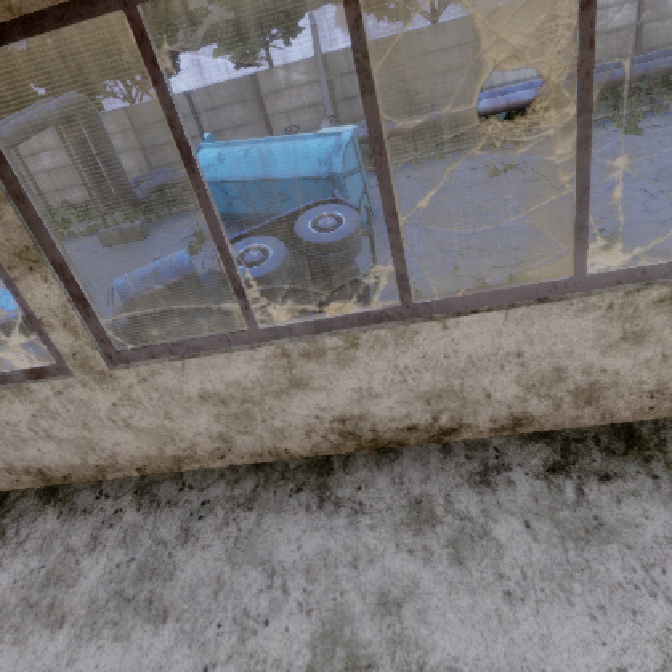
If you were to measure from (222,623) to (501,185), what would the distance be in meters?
15.1

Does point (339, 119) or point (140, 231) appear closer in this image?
point (140, 231)

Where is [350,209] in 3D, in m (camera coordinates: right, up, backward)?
(0.26, 2.51, -9.81)

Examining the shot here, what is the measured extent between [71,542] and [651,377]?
302cm

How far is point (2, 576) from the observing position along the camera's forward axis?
2.73 metres

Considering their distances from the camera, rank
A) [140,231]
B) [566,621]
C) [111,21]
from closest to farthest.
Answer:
[566,621] → [140,231] → [111,21]

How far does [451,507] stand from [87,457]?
2.02 metres

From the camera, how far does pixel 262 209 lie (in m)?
15.5

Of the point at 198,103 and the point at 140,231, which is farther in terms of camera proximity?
the point at 198,103

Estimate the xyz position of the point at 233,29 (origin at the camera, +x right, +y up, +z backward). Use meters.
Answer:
(-5.09, 15.18, -23.47)

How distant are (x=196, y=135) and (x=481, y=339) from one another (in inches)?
857

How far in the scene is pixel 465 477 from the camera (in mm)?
2631

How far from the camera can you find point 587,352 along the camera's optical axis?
2408 millimetres

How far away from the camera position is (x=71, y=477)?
3095 millimetres

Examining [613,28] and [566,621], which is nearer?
[566,621]

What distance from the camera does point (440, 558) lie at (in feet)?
7.74

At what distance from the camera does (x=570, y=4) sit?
1811 cm

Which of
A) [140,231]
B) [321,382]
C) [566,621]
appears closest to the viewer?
[566,621]

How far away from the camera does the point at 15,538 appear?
291 cm

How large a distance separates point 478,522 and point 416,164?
673 inches

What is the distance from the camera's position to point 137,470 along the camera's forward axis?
3039 millimetres

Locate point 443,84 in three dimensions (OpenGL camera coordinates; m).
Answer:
(4.27, 10.16, -19.86)

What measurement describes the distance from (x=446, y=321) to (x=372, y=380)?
1.57 ft
